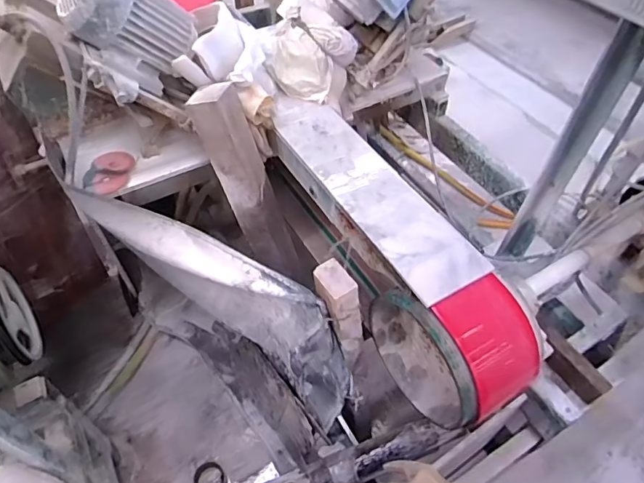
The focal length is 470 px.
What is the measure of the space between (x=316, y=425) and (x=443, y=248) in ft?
1.92

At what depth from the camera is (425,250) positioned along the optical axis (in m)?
0.82

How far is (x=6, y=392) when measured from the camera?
0.91 m

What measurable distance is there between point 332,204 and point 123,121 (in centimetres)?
60.4

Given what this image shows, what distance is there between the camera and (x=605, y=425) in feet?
4.49

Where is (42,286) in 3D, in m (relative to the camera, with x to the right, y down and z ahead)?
(-0.817, 0.130, 1.345)

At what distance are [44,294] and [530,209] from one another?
1373 mm

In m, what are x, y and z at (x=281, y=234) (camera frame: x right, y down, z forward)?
(-0.101, -0.018, 1.159)

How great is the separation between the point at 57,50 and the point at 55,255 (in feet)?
2.49

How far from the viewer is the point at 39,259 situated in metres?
1.30

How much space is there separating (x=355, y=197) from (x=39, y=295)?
1.02 m

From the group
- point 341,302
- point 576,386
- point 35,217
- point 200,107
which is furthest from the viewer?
point 35,217

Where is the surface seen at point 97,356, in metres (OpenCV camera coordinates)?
(-0.710, 0.362, 1.465)

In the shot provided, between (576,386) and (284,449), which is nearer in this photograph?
(576,386)

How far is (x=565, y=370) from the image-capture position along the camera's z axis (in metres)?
1.04

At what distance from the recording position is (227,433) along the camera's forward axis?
1.32 m

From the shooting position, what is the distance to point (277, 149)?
1044 mm

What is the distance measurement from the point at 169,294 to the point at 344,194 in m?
0.81

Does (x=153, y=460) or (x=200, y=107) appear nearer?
(x=200, y=107)

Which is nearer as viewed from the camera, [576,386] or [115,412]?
[576,386]

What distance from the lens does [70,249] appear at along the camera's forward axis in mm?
1396

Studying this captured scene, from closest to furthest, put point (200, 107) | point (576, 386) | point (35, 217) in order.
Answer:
point (200, 107) → point (576, 386) → point (35, 217)

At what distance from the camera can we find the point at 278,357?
1.24 m
